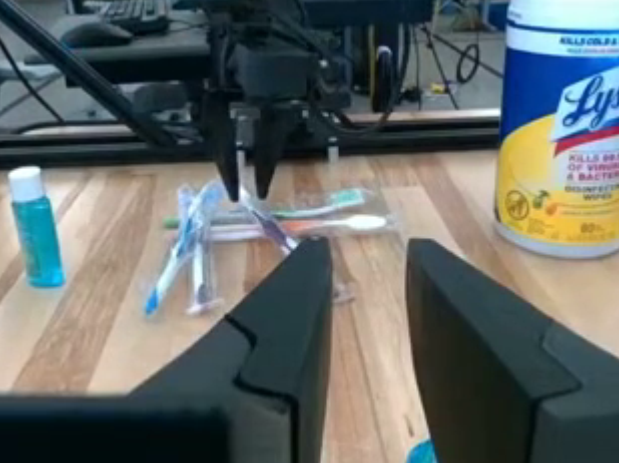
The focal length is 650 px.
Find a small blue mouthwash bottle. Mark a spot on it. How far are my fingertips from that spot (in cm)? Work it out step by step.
Where the fingertips would meet: at (370, 266), depth ~ 10.9 cm
Small blue mouthwash bottle: at (33, 209), depth ~ 47.5 cm
Ahead = object depth - fingertip depth = 47.5 - 10.9 = 36.6 cm
Right of the fingertips ~ -21.1 cm
Down from the fingertips ~ 2.1 cm
Straight-line distance = sqrt(ahead**2 + right**2 + down**2) = sqrt(36.6**2 + (-21.1)**2 + 2.1**2) = 42.3 cm
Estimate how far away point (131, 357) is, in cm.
40.8
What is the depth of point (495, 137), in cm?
77.9
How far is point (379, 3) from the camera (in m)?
1.218
